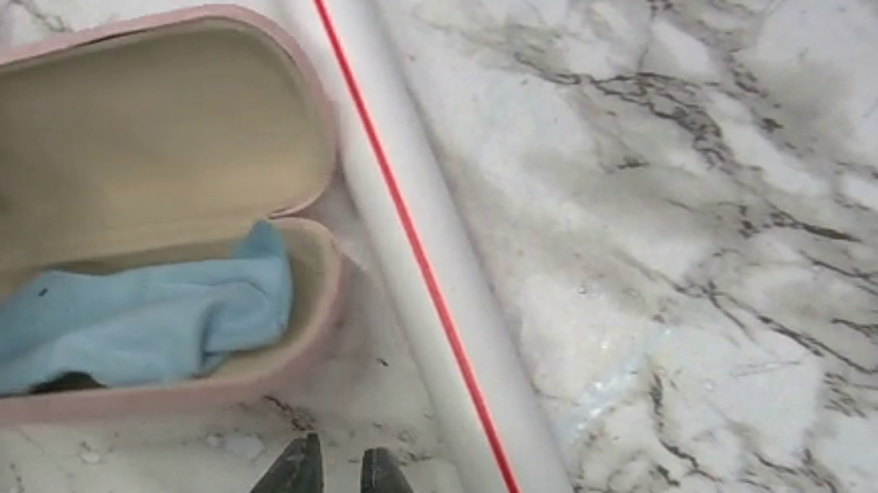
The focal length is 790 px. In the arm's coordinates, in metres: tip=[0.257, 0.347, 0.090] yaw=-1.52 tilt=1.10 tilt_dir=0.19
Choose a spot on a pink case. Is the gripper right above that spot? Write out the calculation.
Pink case: pixel (119, 145)
Going straight down, the gripper lands at: (426, 488)
Offset right in the picture: about -0.076 m
Offset up in the picture: about 0.096 m
Picture right, in the arm's axes = (cos(yaw), sin(yaw)) = (cos(-1.52), sin(-1.52)) = (0.051, -0.999)
Picture up, in the arm's axes = (-sin(yaw), cos(yaw)) = (0.999, 0.051)
Move = offset right * picture right + offset up * picture up = -0.076 * (0.051, -0.999) + 0.096 * (0.999, 0.051) = (0.092, 0.081) m
Goal = tip + move = (0.257, 0.347) + (0.092, 0.081) = (0.349, 0.428) m
Distance to move = sqrt(0.092^2 + 0.081^2) = 0.123 m
Lined up (within 0.02 m)? 0.123 >= 0.02, so no
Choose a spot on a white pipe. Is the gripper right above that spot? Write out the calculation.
White pipe: pixel (500, 439)
Going straight down, the gripper lands at: (426, 488)
Offset right in the picture: about 0.024 m
Offset up in the picture: about 0.009 m
Picture right, in the arm's axes = (cos(yaw), sin(yaw)) = (cos(-1.52), sin(-1.52)) = (0.051, -0.999)
Picture up, in the arm's axes = (-sin(yaw), cos(yaw)) = (0.999, 0.051)
Move = offset right * picture right + offset up * picture up = 0.024 * (0.051, -0.999) + 0.009 * (0.999, 0.051) = (0.010, -0.024) m
Goal = tip + move = (0.257, 0.347) + (0.010, -0.024) = (0.267, 0.323) m
Distance to move = sqrt(0.010^2 + (-0.024)^2) = 0.026 m
Lined up (within 0.02 m)? 0.026 >= 0.02, so no
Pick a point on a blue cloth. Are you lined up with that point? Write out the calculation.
Blue cloth: pixel (166, 322)
Going straight down, the gripper lands at: (426, 488)
Offset right in the picture: about -0.062 m
Offset up in the picture: about 0.043 m
Picture right, in the arm's axes = (cos(yaw), sin(yaw)) = (cos(-1.52), sin(-1.52)) = (0.051, -0.999)
Picture up, in the arm's axes = (-sin(yaw), cos(yaw)) = (0.999, 0.051)
Move = offset right * picture right + offset up * picture up = -0.062 * (0.051, -0.999) + 0.043 * (0.999, 0.051) = (0.040, 0.064) m
Goal = tip + move = (0.257, 0.347) + (0.040, 0.064) = (0.297, 0.411) m
Distance to move = sqrt(0.040^2 + 0.064^2) = 0.075 m
Lined up (within 0.02 m)? 0.075 >= 0.02, so no
